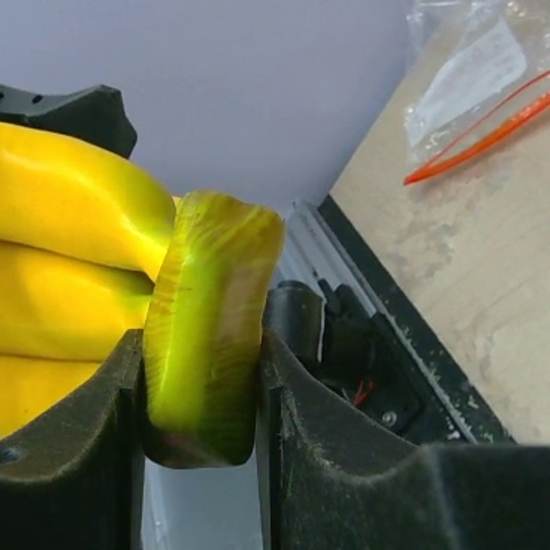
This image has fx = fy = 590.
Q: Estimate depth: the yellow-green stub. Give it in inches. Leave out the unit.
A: 4.5
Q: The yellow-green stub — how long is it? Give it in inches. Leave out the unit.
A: 2.2
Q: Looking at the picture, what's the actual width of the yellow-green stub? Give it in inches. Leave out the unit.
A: 0.9
